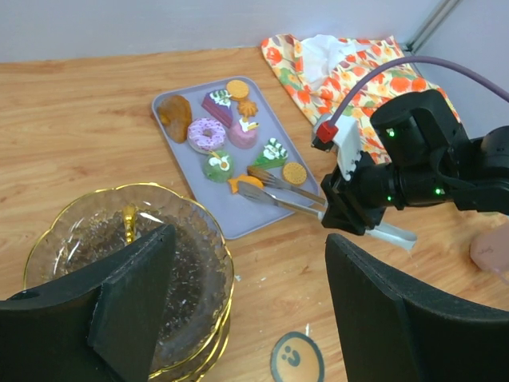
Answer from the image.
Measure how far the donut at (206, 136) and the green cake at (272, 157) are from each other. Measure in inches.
Estimated: 4.9 in.
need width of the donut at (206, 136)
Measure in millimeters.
Something like 65 mm.
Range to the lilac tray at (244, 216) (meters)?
The depth is 0.588 m.
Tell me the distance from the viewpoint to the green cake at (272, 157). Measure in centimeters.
I'd say 61.4 cm.
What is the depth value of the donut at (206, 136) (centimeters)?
I'd estimate 61.8 cm.
